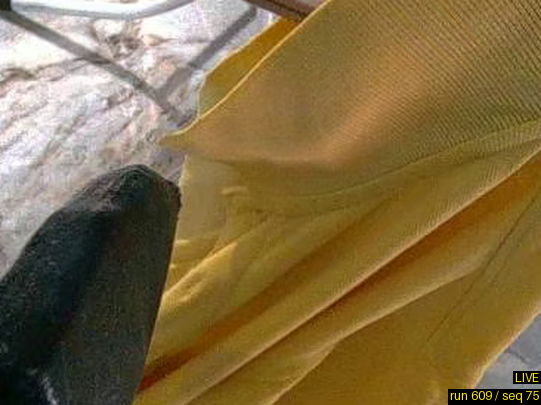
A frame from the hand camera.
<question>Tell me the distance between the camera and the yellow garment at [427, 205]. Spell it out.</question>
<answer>six inches</answer>
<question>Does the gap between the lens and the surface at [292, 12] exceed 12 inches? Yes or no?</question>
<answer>no</answer>
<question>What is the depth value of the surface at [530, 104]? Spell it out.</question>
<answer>five inches</answer>
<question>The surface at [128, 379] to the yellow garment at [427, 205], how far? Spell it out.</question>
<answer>four inches</answer>
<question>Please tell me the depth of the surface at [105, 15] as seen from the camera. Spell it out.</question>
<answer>thirty-six inches</answer>
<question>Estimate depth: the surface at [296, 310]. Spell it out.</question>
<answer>seven inches</answer>
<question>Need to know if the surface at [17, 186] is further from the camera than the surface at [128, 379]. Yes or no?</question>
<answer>yes</answer>
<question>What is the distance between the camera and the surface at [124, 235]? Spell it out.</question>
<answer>three inches</answer>
